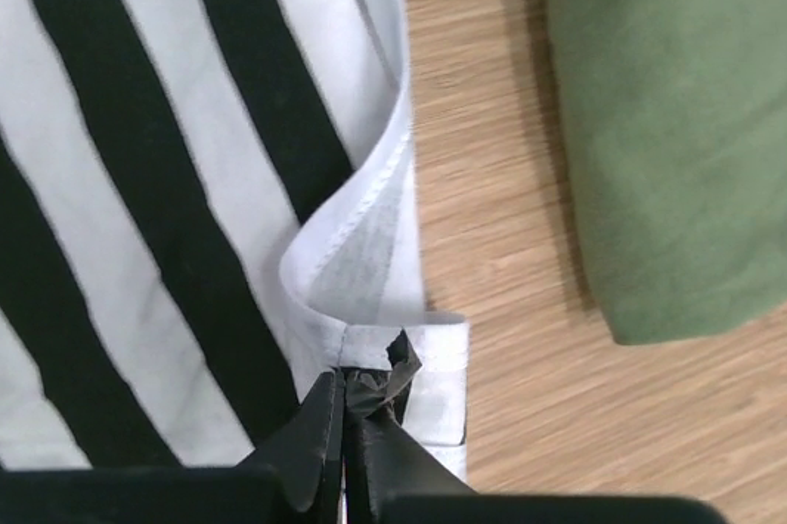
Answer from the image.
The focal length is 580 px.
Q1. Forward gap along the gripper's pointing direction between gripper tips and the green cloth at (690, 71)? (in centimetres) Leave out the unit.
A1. 5.3

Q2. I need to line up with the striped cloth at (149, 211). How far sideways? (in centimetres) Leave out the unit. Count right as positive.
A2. -4.9

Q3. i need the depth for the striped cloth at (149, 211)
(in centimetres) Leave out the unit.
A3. 14.3

